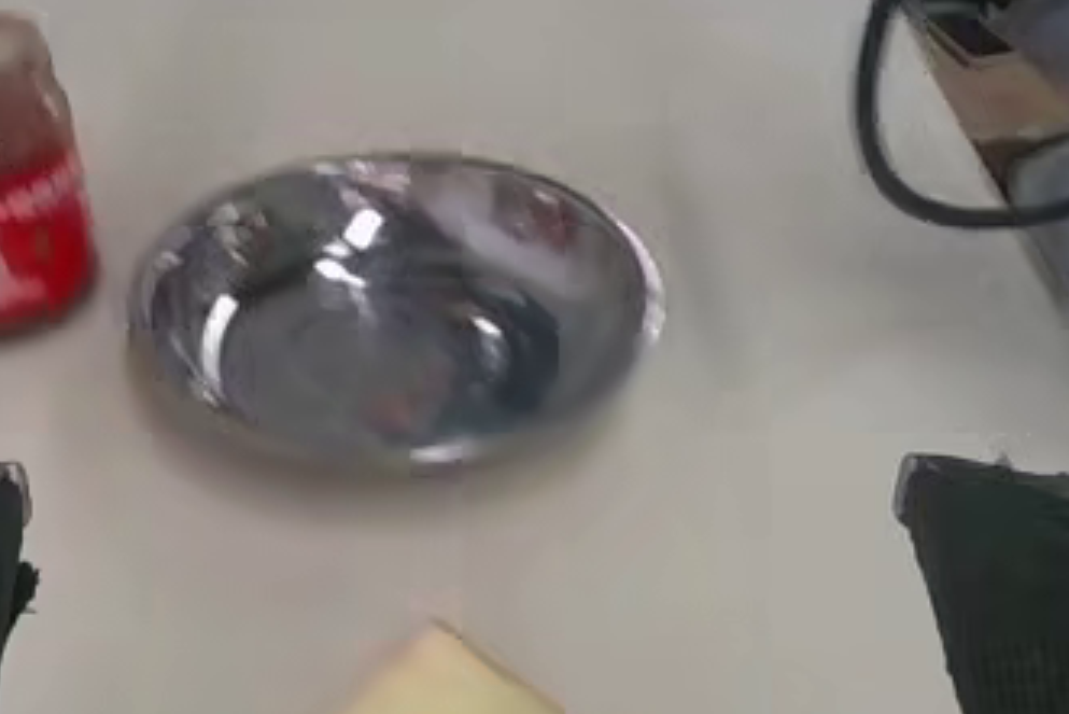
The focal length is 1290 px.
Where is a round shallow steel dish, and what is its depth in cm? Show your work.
Pixel: (398, 315)
Edges: (130, 313), (660, 313)
Size in the image = 660 - 130 = 530 px
Physical size ≈ 13.5 cm
Depth = focal length * physical size / size in the image = 1290 * 13.5 / 530 = 32.9 cm
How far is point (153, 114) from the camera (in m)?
0.469
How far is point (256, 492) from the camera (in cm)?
31.0
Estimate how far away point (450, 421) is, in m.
0.324
